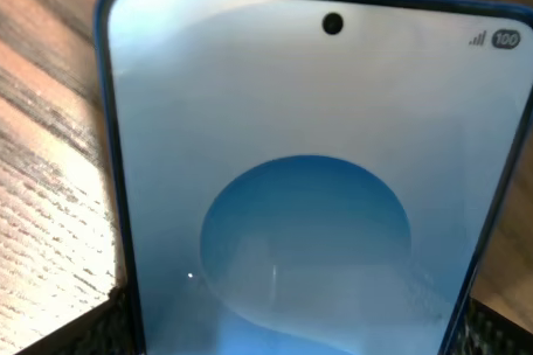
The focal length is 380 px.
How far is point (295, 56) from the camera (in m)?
0.066
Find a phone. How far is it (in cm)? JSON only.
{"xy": [320, 108], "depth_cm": 6.9}
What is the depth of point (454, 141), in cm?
7.3
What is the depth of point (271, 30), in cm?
6.4
